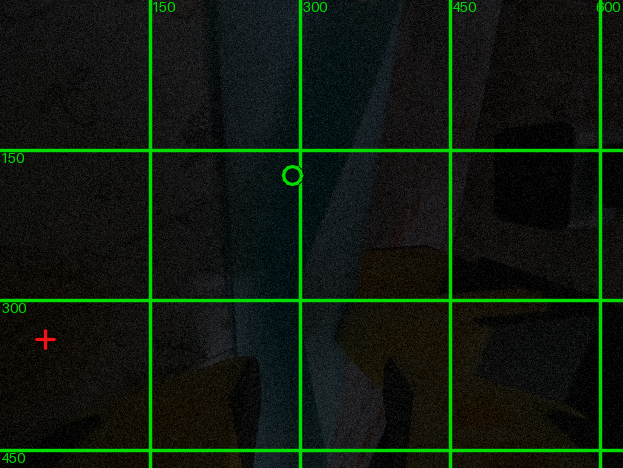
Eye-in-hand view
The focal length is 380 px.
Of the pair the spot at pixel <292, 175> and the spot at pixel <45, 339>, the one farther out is the spot at pixel <292, 175>.
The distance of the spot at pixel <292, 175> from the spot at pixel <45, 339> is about 2.6 inches.
